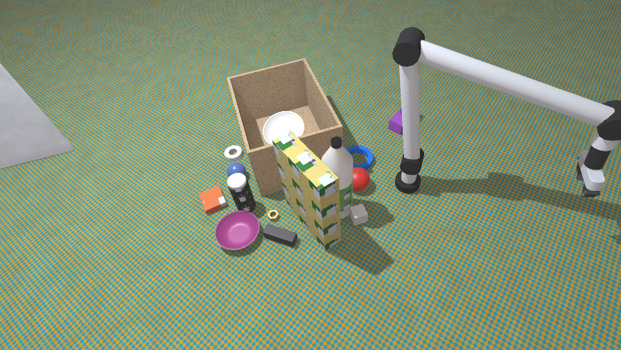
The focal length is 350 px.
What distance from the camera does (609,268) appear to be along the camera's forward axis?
0.965 m

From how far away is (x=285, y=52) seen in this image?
5.787 feet

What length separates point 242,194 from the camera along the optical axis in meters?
1.092

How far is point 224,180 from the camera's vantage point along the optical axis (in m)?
1.274

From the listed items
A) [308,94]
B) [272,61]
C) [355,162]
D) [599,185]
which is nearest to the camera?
[599,185]

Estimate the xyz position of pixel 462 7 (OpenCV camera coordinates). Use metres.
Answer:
(0.814, -0.892, 1.894)

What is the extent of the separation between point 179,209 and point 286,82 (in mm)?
617

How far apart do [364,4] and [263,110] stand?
40.54 inches

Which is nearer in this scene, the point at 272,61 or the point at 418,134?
the point at 418,134

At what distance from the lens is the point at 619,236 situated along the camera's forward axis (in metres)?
1.020

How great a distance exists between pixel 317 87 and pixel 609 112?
785 millimetres

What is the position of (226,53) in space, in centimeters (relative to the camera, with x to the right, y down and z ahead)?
(-42.5, -61.5, 180.0)

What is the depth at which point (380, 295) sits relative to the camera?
3.182ft

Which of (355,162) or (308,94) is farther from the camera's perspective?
(308,94)

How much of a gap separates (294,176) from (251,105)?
22.53 inches

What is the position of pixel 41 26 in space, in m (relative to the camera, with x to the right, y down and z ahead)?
(-1.640, -0.904, 2.161)

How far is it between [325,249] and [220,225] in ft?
1.129

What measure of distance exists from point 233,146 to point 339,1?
48.64 inches

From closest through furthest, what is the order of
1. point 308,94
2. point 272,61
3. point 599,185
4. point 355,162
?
point 599,185
point 355,162
point 308,94
point 272,61

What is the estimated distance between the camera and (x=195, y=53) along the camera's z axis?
1.829 m

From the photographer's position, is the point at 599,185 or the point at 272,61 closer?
the point at 599,185

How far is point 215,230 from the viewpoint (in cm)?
110.5

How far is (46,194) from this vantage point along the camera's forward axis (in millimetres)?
1302
